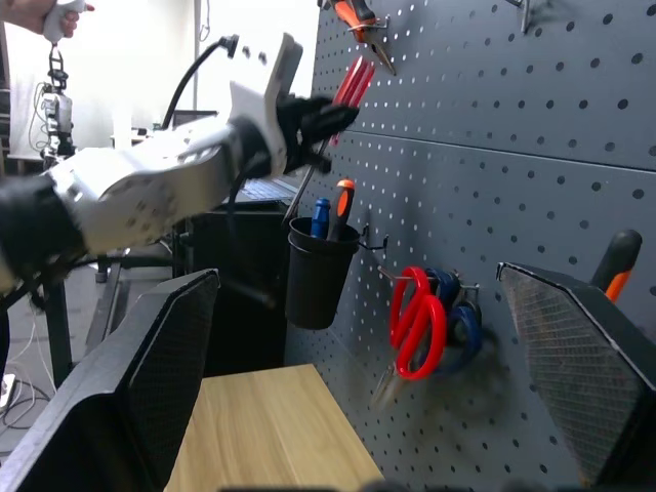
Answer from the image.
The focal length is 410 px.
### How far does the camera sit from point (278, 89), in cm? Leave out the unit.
31.3

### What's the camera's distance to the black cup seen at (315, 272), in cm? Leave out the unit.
48.2

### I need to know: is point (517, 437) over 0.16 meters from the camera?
yep

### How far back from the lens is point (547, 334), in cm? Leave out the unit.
8.4

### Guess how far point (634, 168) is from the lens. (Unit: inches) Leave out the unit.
8.6

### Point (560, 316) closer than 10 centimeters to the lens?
yep

